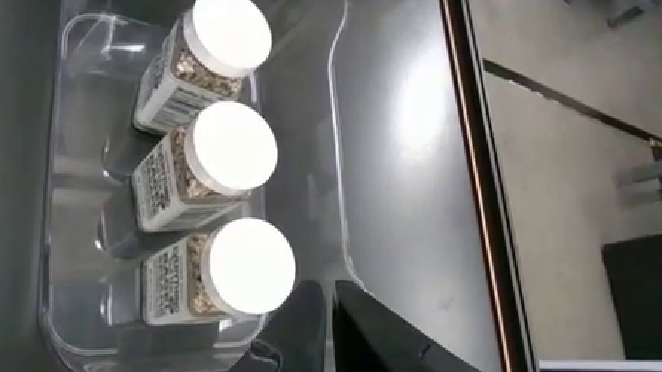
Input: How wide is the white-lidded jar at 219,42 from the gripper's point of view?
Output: 50 mm
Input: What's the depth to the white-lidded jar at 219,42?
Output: 249 mm
